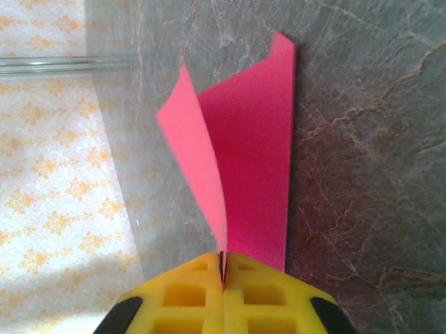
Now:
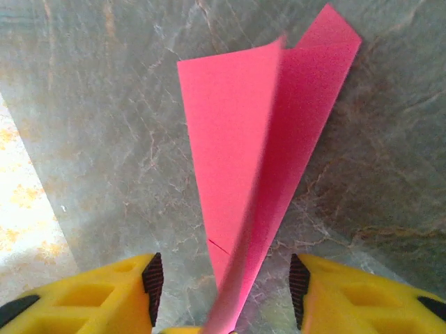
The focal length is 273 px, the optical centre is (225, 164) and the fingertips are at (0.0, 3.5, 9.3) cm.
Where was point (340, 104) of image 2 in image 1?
[361, 143]
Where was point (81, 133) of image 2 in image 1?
[155, 158]
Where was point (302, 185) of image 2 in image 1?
[330, 218]
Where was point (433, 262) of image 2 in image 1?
out of view
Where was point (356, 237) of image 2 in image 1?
[382, 277]
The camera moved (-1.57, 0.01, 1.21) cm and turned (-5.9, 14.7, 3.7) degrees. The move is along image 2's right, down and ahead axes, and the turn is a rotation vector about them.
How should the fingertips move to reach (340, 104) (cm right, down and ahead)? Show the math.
In image 1: (361, 143)
Lens distortion: small
Without the rotation = (361, 143) rotated by (5.9, -14.7, -3.7) degrees = (281, 111)
Shift in x = 281 - 340 = -59 px
Pixels from centre = 281 - 225 = 56 px
Depth = (focal length · move right - pixels from centre · move ahead) / shift = (273 · (-1.57) - 56 · 1.21) / (-59) = (-428.61 - 67.76) / (-59) = -496.37 / (-59) = 8.4 cm
Right of the camera = (x - centre x) · depth / focal length = (340 - 225) · 8.4 / 273 = 3.5 cm
Down from the camera = (y - centre y) · depth / focal length = (104 - 164) · 8.4 / 273 = -1.8 cm
From the fingertips = (right, down, depth) - fingertips = (3.5, -1.8, 8.4) - (0.0, 3.5, 9.3) = (3.5, -5.3, -0.9) cm
Is that point where the fingertips would close? no
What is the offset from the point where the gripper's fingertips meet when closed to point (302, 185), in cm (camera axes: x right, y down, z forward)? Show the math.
In image 1: (330, 218)
Lens distortion: small
Without the rotation = (330, 218) rotated by (5.9, -14.7, -3.7) degrees = (257, 183)
Shift in x = 257 - 302 = -45 px
Pixels from centre = 257 - 225 = 32 px
Depth = (focal length · move right - pixels from centre · move ahead) / shift = (273 · (-1.57) - 32 · 1.21) / (-45) = (-428.61 - 38.72) / (-45) = -467.33 / (-45) = 10.4 cm
Right of the camera = (x - centre x) · depth / focal length = (302 - 225) · 10.4 / 273 = 2.9 cm
Down from the camera = (y - centre y) · depth / focal length = (185 - 164) · 10.4 / 273 = 0.8 cm
From the fingertips = (right, down, depth) - fingertips = (2.9, 0.8, 10.4) - (0.0, 3.5, 9.3) = (2.9, -2.7, 1.1) cm
Is that point where the fingertips would close? no
